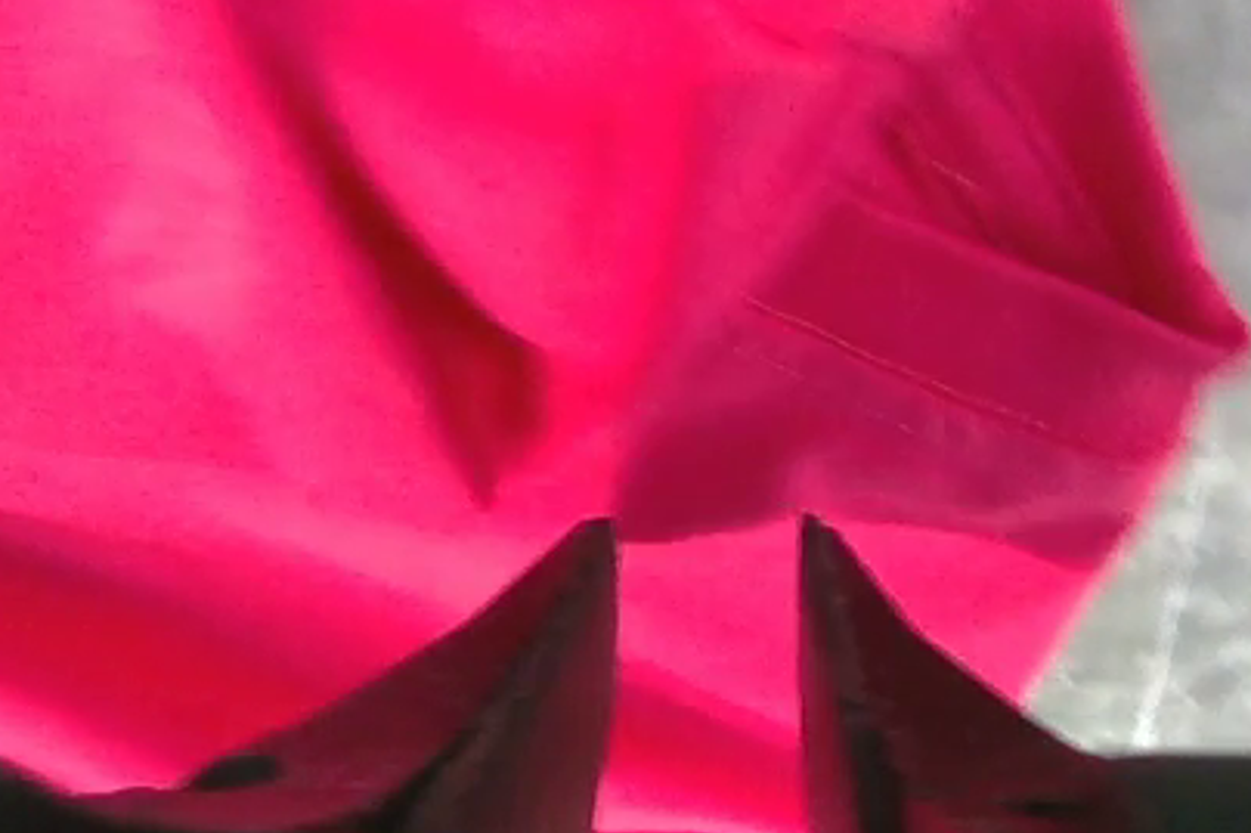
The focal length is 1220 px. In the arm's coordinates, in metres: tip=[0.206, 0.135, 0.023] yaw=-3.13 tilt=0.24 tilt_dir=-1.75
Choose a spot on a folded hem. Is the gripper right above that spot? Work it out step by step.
Folded hem: pixel (970, 363)
Going straight down, the gripper lands at: (702, 538)
Offset right in the image ≈ 0.031 m
Offset up in the image ≈ 0.026 m
Image right, in the arm's axes = (cos(yaw), sin(yaw)) = (cos(-3.13), sin(-3.13)) = (-1.000, -0.012)
Image up, in the arm's axes = (-sin(yaw), cos(yaw)) = (0.012, -1.000)
Move = offset right × image right + offset up × image up = 0.031 × (-1.000, -0.012) + 0.026 × (0.012, -1.000) = (-0.031, -0.026) m
Goal = tip + move = (0.206, 0.135) + (-0.031, -0.026) = (0.175, 0.109) m
Length of the move = √((-0.031)² + (-0.026)²) = 0.040 m
Lined up (within 0.02 m)? 0.040 ≥ 0.02, so no
